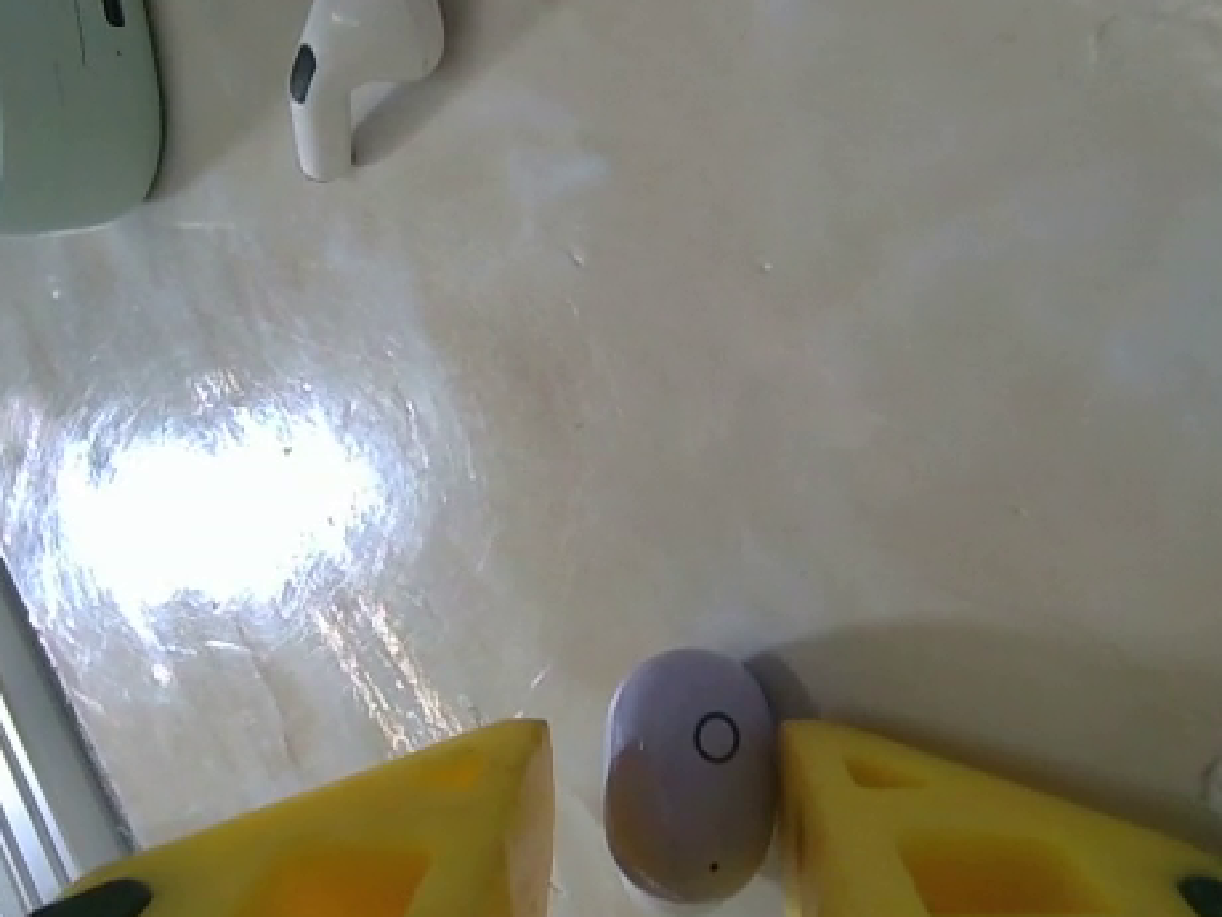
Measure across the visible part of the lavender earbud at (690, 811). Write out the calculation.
Actual size ≈ 2.2 cm
Endpoints: (690, 649), (690, 905)
Size in pixels = 905 − 649 = 256 px
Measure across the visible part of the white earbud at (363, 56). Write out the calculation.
Actual size ≈ 1.3 cm
Endpoints: (301, 35), (425, 77)
Size in pixels = √((425 − 301)² + (77 − 35)²) = 131 px
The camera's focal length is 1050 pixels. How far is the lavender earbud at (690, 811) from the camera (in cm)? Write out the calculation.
Depth = focal length × actual size / size in pixels = 1050 × 2.2 / 256 = 9.0 cm
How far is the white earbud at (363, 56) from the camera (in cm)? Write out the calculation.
Depth = focal length × actual size / size in pixels = 1050 × 1.3 / 131 = 10.4 cm
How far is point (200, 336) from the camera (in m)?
0.162
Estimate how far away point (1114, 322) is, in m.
0.072
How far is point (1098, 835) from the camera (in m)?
0.069
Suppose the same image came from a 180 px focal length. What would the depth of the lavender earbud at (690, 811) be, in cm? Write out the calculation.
Depth = focal length × actual size / size in pixels = 180 × 2.2 / 256 = 1.5 cm
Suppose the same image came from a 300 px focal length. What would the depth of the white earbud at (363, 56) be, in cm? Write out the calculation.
Depth = focal length × actual size / size in pixels = 300 × 1.3 / 131 = 3.0 cm
